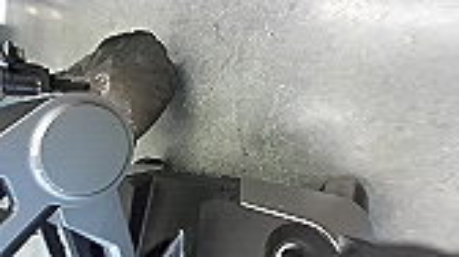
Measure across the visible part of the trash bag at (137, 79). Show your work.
Real size ≈ 22.9 cm
Opposite edges: (96, 49), (168, 103)
Apparent size = √((168 − 96)² + (103 − 49)²) = 90 px
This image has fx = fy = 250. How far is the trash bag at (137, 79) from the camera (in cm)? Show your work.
Distance from the camera = focal length × real size / apparent size = 250 × 22.9 / 90 = 63.6 cm
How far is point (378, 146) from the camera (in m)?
0.503
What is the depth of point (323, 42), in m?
0.570
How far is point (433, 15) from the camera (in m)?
0.462
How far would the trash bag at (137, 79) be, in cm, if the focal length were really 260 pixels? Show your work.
Distance from the camera = focal length × real size / apparent size = 260 × 22.9 / 90 = 66.2 cm
